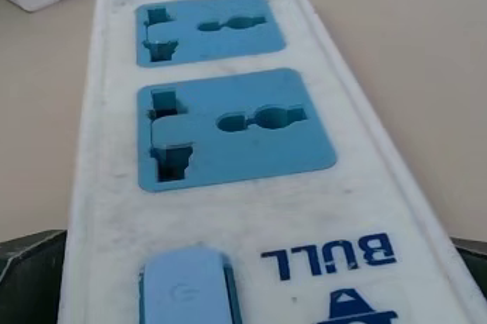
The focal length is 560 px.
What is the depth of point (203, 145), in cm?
9.1
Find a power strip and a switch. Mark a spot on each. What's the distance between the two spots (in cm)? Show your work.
Power strip: pixel (276, 321), depth ≈ 6.9 cm
Switch: pixel (189, 321), depth ≈ 6.6 cm
Difference across the image ≈ 1.1 cm
Depth difference = 6.9 − 6.6 = 0.3 cm
Total distance = √(difference across the image² + depth difference²) = √(1.1² + 0.3²) = 1.1 cm
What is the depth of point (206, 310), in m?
0.067
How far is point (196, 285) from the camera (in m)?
0.069
